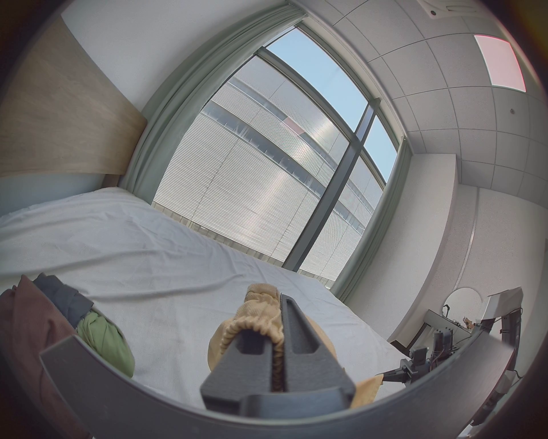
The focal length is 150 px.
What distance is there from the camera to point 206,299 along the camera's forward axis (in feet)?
1.40

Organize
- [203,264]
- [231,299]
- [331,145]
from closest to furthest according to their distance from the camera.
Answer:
[231,299] < [203,264] < [331,145]

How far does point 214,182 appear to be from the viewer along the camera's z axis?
106.7 centimetres

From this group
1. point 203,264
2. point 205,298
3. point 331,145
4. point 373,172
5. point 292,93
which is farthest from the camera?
point 373,172

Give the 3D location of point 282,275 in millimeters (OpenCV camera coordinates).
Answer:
(69, 431, 1113)

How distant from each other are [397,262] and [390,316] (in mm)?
671

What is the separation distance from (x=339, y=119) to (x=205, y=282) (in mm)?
1863

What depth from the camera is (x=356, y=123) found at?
155.1 cm

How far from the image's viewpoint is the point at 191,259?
599 millimetres

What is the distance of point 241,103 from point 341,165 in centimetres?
120.1

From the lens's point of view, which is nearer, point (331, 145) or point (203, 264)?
point (203, 264)

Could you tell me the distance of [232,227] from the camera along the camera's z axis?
120.1 cm

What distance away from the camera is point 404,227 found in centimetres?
160.9

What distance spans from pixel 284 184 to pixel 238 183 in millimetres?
426

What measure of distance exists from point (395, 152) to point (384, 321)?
2.58 m

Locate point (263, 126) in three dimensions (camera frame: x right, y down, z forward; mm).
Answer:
(-83, -799, 1131)

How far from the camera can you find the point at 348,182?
157.1 cm

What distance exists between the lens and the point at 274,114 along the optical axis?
3.752 feet

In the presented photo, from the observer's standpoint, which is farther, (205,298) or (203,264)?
(203,264)

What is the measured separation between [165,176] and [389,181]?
8.325 ft

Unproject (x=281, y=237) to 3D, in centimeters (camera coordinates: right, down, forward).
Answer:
(7.5, 16.8, 143.9)

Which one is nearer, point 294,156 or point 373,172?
point 294,156

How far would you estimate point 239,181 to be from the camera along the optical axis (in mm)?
1147
